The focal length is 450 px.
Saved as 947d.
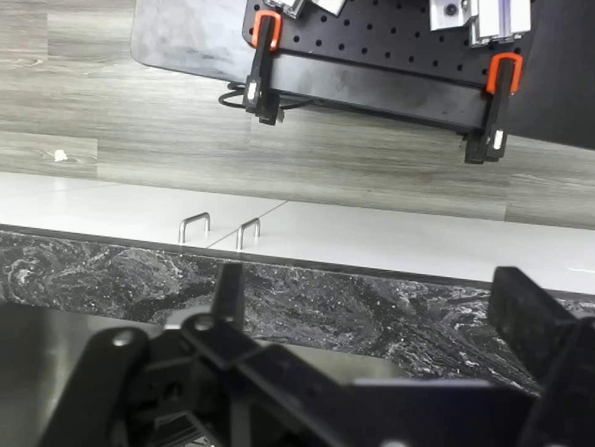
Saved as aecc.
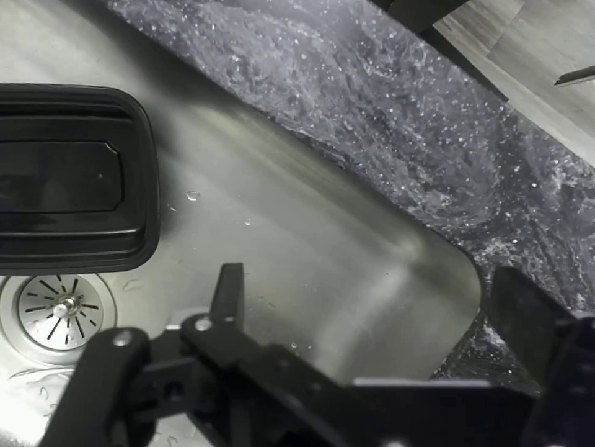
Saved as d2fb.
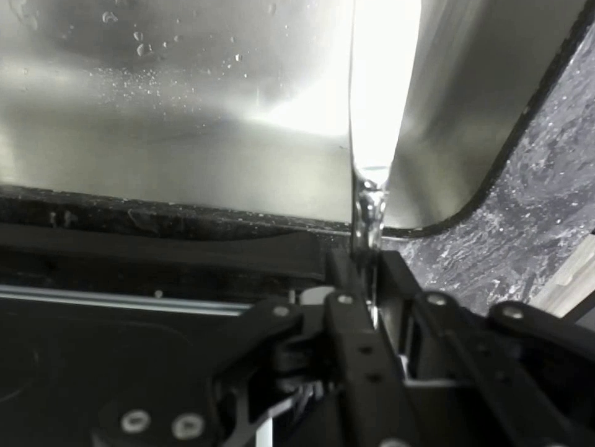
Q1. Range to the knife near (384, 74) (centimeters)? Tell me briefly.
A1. Approximately 14.0 centimeters.

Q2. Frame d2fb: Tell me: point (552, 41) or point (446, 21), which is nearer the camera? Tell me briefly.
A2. Looks like point (552, 41).

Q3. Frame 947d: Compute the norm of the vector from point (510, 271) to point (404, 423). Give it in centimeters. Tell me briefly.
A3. Around 9.3 centimeters, point to point.

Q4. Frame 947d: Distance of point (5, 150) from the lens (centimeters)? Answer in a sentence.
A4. It's about 143.2 centimeters away.

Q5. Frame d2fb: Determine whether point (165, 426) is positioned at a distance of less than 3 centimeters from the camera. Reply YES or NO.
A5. NO

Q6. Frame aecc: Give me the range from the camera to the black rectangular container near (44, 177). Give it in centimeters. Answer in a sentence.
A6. I'd say 39.8 centimeters.

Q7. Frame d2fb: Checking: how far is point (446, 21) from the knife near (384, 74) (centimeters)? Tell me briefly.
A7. 22.7 centimeters

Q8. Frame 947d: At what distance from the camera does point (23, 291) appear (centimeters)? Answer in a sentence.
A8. That's 53.2 centimeters.

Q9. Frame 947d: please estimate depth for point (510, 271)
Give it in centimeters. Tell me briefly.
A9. 15.3 centimeters or so.

